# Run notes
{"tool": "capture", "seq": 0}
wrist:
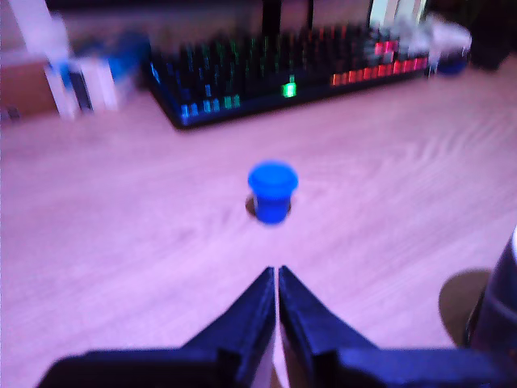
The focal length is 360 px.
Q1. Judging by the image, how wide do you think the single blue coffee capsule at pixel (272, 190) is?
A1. about 28 mm

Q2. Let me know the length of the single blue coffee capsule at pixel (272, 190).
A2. about 48 mm

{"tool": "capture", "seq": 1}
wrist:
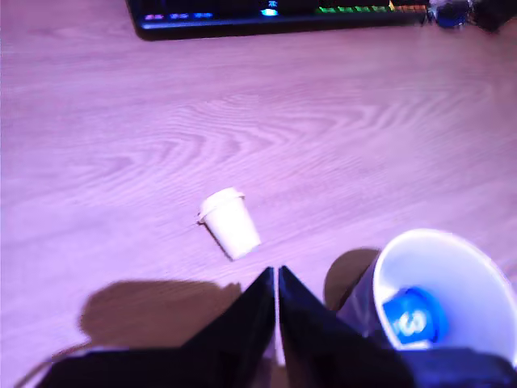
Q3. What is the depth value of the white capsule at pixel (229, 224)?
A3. about 248 mm

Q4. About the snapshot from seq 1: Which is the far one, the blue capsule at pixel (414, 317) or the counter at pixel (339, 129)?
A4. the counter

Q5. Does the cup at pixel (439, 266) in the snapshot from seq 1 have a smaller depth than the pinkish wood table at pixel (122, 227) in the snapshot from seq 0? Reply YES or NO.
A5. YES

